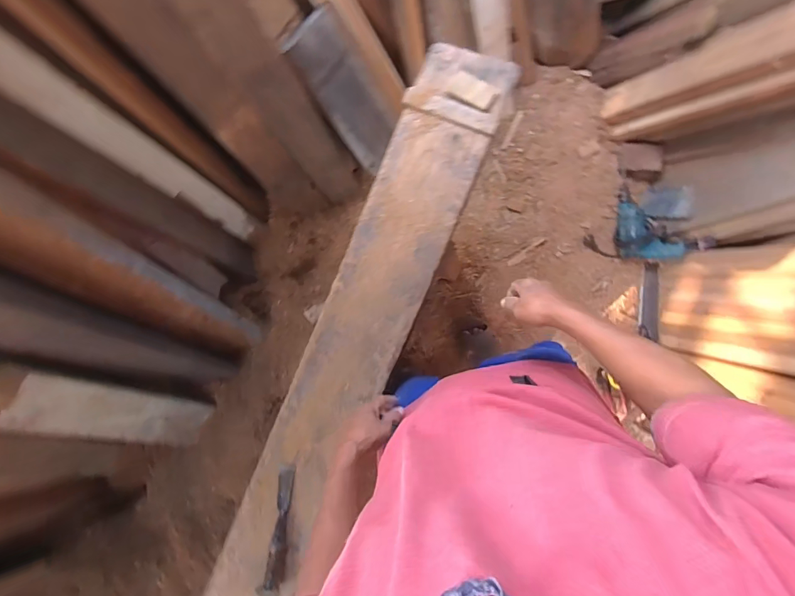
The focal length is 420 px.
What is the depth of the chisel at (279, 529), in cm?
82.9
